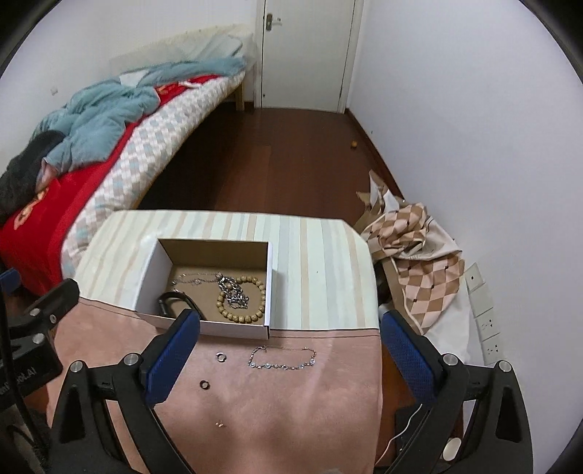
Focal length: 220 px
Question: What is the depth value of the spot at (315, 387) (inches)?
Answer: 10.0 inches

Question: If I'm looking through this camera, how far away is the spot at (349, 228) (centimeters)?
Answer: 41.6 centimeters

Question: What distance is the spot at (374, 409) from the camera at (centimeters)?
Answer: 23.4 centimeters

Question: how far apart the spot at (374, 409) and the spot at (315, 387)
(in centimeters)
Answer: 9.3 centimeters

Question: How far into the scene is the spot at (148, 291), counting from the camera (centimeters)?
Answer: 26.4 centimeters

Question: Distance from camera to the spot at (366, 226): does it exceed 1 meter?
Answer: no

